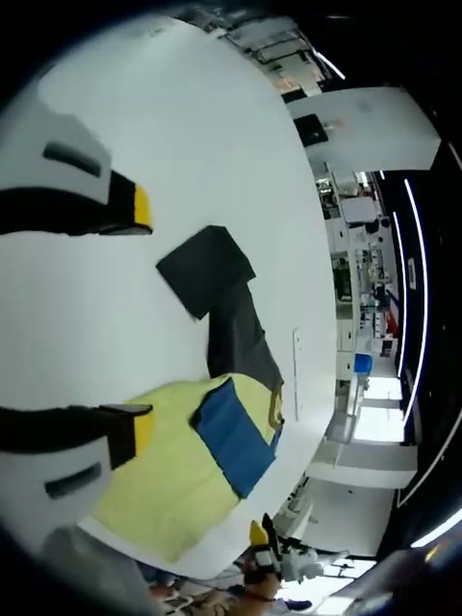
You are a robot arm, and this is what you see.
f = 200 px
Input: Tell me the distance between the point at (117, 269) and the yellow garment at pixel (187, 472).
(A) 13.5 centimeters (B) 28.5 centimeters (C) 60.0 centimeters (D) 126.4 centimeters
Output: (B) 28.5 centimeters
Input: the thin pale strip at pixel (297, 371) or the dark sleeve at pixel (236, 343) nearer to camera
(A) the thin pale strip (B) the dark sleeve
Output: (B) the dark sleeve
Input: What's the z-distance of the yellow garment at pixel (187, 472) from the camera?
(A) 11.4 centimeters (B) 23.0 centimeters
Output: (B) 23.0 centimeters
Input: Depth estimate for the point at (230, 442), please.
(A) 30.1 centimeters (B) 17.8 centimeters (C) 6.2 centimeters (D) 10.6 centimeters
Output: (A) 30.1 centimeters
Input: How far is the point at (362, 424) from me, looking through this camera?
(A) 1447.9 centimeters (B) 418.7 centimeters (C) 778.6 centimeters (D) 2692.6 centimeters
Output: (B) 418.7 centimeters
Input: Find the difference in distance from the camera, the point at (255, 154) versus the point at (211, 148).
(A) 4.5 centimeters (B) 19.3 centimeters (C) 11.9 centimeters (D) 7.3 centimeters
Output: (C) 11.9 centimeters
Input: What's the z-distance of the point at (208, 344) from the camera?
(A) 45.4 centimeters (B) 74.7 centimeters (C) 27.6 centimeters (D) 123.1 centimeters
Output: (C) 27.6 centimeters
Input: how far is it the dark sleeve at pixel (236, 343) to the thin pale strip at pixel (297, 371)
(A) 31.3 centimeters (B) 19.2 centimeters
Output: (A) 31.3 centimeters
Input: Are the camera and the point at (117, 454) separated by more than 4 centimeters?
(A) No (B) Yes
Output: (B) Yes
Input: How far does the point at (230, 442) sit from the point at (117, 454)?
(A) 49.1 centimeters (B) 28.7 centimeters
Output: (B) 28.7 centimeters
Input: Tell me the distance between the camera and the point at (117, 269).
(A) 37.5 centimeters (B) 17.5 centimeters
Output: (B) 17.5 centimeters
